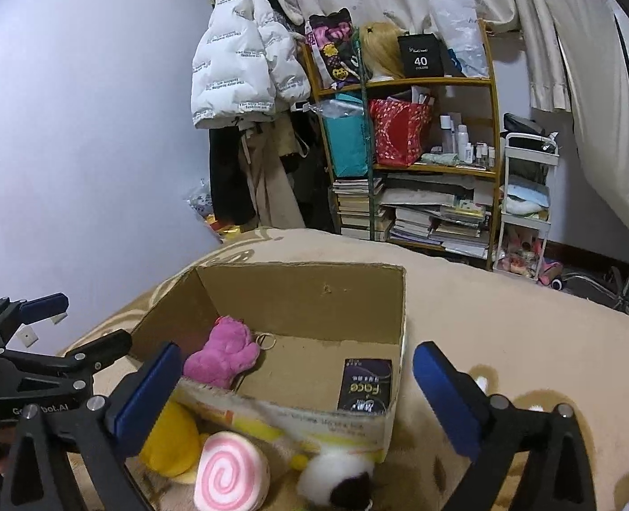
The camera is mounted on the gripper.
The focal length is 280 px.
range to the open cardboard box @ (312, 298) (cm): 28.6
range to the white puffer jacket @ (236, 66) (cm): 74.6
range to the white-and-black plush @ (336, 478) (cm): 15.8
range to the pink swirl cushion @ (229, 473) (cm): 15.7
